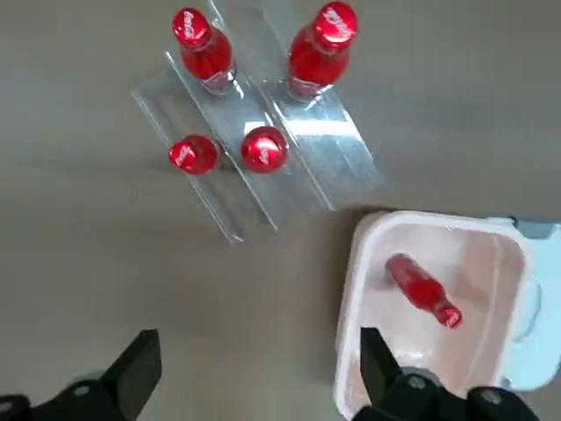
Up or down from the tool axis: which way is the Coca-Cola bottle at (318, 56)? Up
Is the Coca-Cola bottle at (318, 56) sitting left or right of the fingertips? Right
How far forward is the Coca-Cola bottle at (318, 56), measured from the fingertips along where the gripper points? 12.1 centimetres
